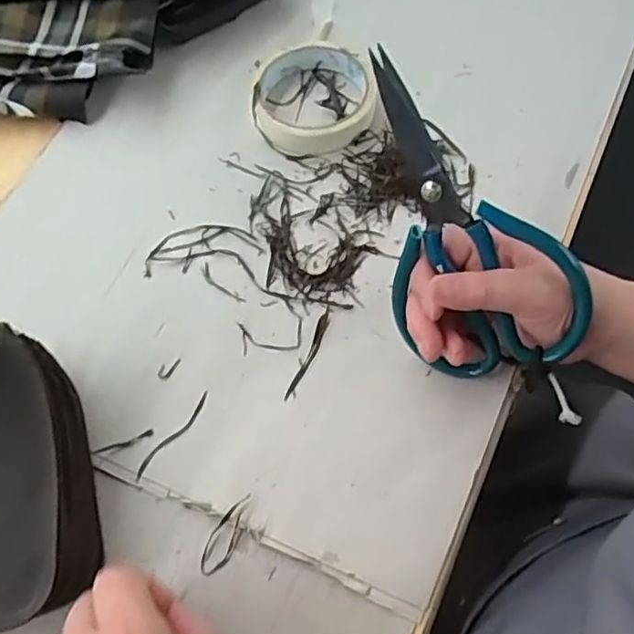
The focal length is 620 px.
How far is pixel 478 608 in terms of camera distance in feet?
1.116

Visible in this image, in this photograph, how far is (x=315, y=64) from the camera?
0.490m

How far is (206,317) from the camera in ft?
1.308

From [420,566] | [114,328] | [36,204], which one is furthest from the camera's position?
[36,204]

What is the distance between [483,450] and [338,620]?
12.4 cm

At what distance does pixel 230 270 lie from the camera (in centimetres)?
41.2

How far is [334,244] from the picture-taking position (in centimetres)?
42.0

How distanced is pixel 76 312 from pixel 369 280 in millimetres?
190

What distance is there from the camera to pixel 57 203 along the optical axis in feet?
1.454

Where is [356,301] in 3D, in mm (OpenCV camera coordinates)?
(25, -9, 399)

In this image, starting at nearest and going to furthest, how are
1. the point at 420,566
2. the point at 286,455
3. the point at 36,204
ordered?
the point at 420,566, the point at 286,455, the point at 36,204

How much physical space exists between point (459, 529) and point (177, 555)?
15.6 cm

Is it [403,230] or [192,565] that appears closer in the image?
[192,565]

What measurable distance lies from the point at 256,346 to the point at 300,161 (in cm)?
14.8

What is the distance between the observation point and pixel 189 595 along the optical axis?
1.059 feet

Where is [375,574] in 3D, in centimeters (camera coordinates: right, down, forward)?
(3.1, 13.8, 32.2)

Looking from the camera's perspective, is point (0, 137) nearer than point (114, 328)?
No

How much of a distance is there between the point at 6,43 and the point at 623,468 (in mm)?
548

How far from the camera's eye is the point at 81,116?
0.470 metres

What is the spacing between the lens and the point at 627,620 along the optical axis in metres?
0.221

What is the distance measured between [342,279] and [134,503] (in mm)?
187

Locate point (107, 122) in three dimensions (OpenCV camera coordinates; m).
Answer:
(-0.153, -0.141, 0.467)

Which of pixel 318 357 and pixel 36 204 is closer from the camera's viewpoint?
pixel 318 357
